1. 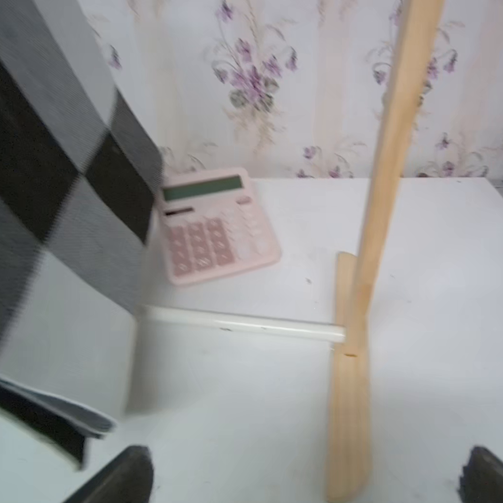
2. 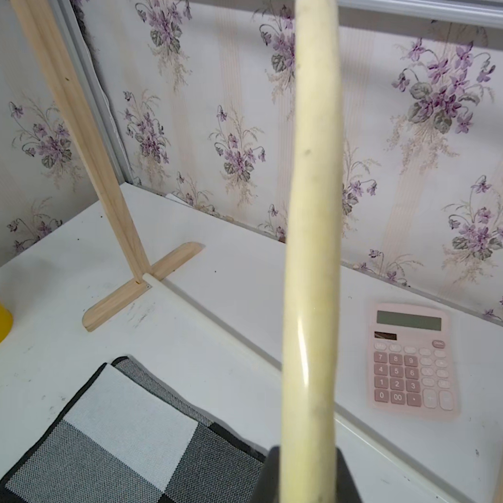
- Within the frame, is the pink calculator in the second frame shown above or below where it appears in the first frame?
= below
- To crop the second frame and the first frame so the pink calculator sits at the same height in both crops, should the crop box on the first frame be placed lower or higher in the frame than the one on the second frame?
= higher
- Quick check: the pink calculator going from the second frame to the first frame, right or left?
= left
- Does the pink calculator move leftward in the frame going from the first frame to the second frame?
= no
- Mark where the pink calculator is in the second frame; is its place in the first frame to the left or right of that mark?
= left
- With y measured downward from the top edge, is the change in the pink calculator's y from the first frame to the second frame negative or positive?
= positive
